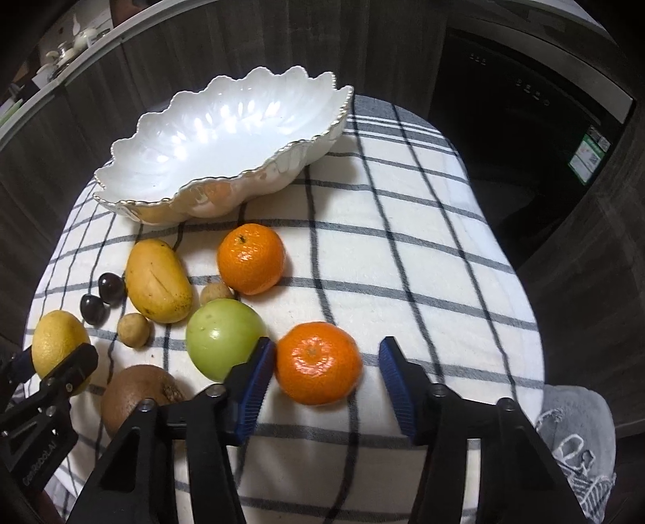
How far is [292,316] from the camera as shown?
159 mm

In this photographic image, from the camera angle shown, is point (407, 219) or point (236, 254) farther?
point (407, 219)

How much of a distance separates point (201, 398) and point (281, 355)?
49 millimetres

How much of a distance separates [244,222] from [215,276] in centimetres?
5.5

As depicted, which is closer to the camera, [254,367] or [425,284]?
[254,367]

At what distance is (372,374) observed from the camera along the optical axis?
0.459ft

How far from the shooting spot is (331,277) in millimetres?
173

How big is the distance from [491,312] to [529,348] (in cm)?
4.8

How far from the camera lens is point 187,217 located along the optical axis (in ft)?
0.559

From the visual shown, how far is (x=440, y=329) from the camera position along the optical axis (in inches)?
5.96

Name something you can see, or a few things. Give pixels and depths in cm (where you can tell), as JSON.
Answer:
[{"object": "white scalloped bowl", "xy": [226, 137], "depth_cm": 26.4}, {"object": "mango", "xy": [157, 280], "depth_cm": 14.0}, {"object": "grey cloth", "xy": [577, 435]}, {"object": "kiwi", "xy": [133, 391], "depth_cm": 8.8}, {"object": "green apple", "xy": [224, 339], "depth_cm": 11.3}, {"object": "checked cloth", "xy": [403, 262], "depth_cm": 17.7}]

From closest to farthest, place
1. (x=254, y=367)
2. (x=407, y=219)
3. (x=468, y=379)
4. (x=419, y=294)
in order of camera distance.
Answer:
(x=254, y=367), (x=468, y=379), (x=419, y=294), (x=407, y=219)

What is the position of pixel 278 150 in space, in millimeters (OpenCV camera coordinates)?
(-29, -77, 135)

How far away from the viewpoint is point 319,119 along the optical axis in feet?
0.753

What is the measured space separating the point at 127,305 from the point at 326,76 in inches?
12.37

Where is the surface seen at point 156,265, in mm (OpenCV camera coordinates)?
(-118, -9, 143)

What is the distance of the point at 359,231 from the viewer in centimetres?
19.2

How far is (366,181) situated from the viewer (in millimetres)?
221
